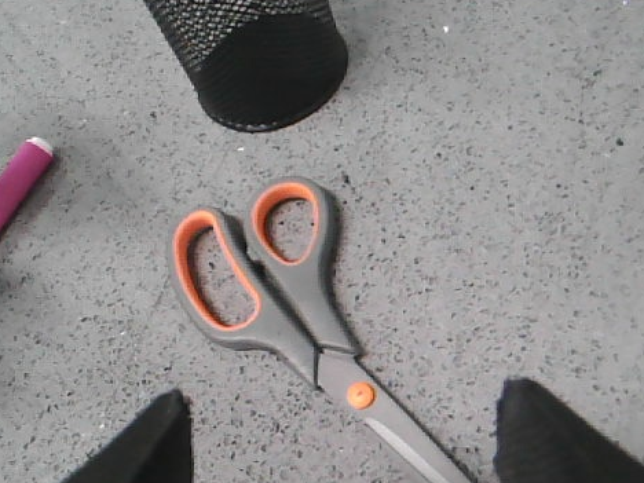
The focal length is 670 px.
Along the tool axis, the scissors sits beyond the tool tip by fifteen centimetres.
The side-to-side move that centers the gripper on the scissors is two centimetres left.
